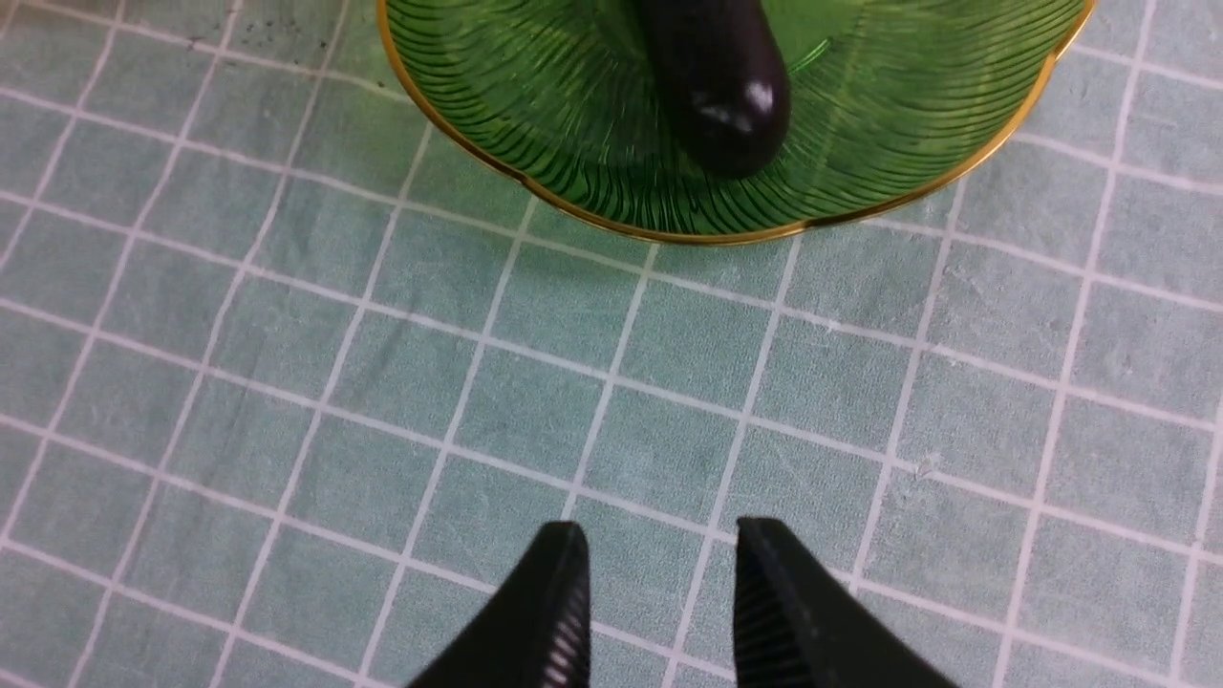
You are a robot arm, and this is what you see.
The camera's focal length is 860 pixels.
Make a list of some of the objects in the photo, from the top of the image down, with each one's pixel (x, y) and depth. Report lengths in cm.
- dark purple eggplant: [718, 66], 27.8 cm
- green glass bowl: [893, 101], 30.7 cm

